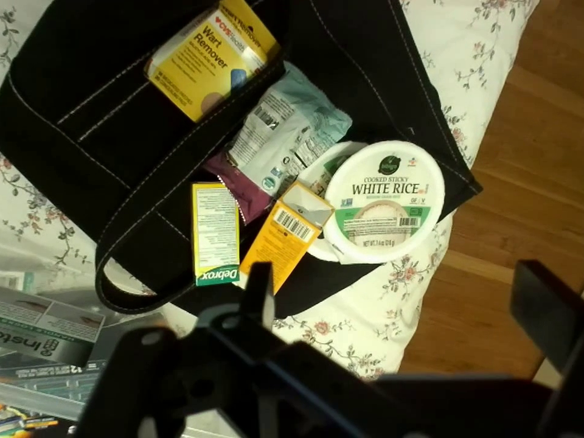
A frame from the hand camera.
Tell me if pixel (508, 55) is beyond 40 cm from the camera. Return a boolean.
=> true
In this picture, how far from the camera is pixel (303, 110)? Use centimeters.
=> It's roughly 40.7 cm from the lens.
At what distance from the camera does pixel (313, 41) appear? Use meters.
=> Roughly 0.452 m from the viewpoint.
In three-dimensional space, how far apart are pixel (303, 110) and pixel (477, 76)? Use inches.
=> Roughly 10.8 in.
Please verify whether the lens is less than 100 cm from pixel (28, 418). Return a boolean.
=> true
